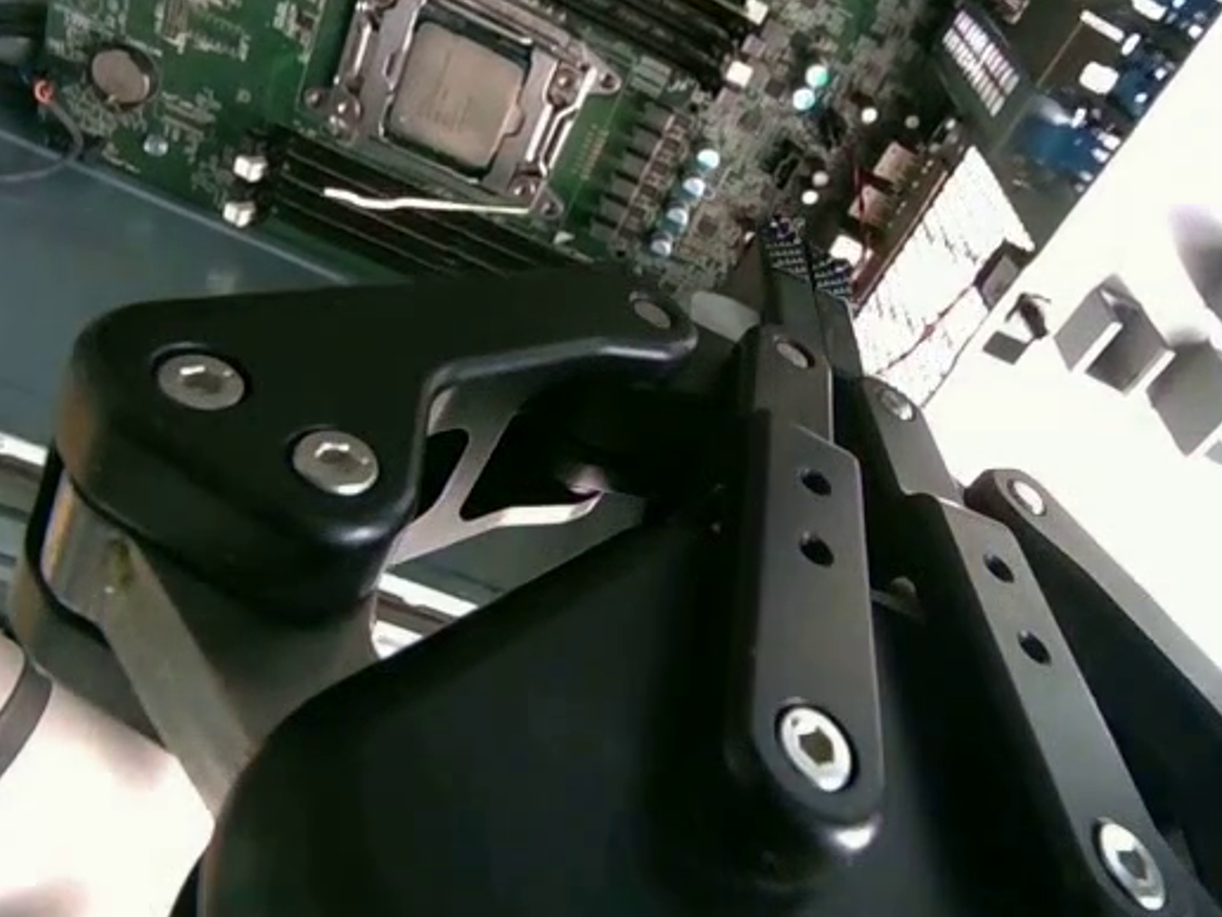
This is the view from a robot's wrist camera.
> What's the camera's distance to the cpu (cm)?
about 33.4 cm
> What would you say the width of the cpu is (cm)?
about 4.2 cm
